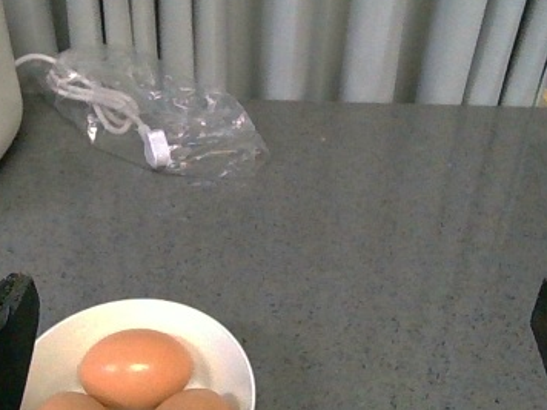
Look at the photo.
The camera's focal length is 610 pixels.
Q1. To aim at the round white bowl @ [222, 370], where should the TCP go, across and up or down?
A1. Move the gripper 0.4 inches left and 7.3 inches down.

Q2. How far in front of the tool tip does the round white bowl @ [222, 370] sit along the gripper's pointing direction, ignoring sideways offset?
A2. 5.6 inches in the pointing direction.

